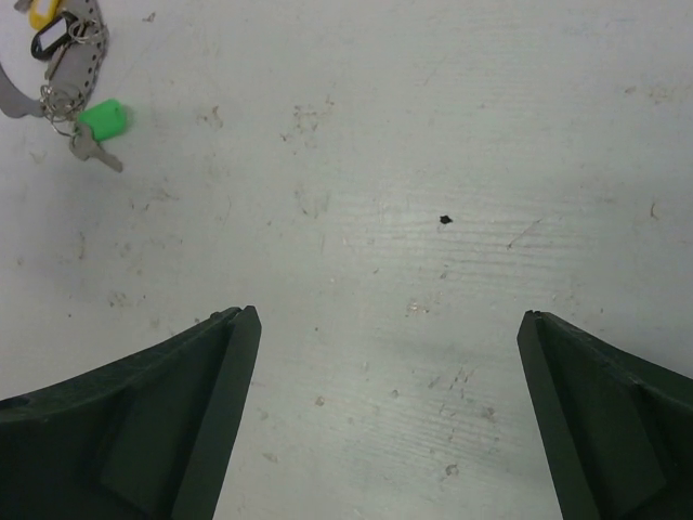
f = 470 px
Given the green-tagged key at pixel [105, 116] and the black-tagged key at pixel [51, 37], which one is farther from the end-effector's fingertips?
the black-tagged key
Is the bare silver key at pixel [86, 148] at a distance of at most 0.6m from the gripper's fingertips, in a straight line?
yep
